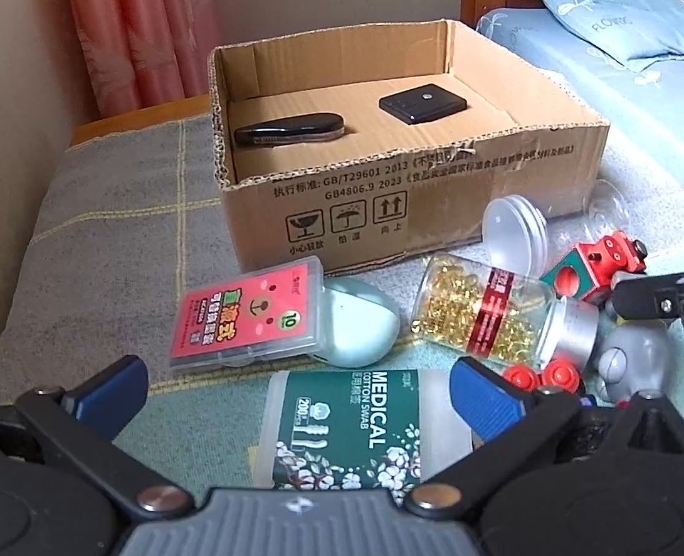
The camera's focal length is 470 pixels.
So how far away from us is the spot at pixel (466,185) in this picture, in mm? Just the number. Answer: 258
So how far away from us is the spot at pixel (466,176) in this picture, in mm? Just the number. Answer: 254
So how far away from us is the spot at pixel (151,169) in this picture, in mm? Just the number. Answer: 361
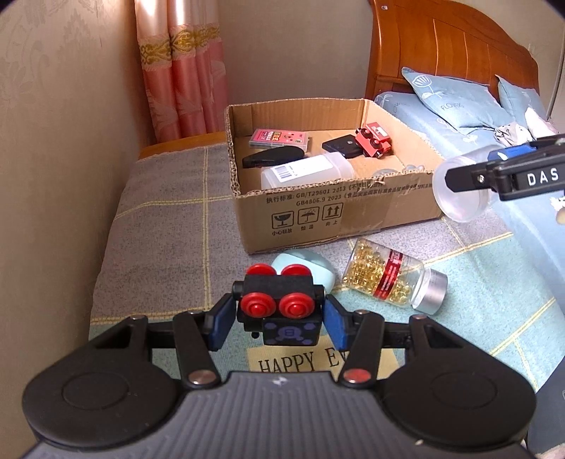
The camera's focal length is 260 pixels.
So how far away from us is the spot at pixel (468,251) in this picture, in mm? Just the number. Answer: 265
So how far away from us is the spot at pixel (282,359) in this picture, in mm? Just the number. Answer: 196
So how far away from us is the spot at pixel (263,182) in this picture, in mm? Just the number. Answer: 239
